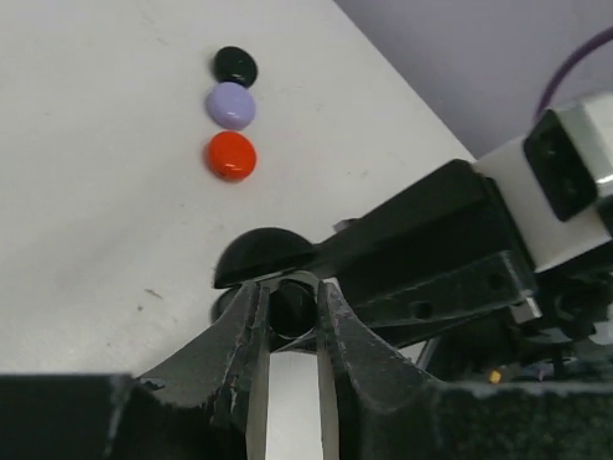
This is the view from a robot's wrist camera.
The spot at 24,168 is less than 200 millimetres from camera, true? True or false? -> False
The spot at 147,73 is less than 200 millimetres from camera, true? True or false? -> False
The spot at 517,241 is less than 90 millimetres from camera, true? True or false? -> False
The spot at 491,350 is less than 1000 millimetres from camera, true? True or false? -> True
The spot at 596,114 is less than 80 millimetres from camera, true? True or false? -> False
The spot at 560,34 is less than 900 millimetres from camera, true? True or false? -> True
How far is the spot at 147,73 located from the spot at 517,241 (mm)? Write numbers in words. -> Three hundred eighty millimetres
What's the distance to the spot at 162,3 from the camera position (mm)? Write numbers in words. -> Five hundred eight millimetres
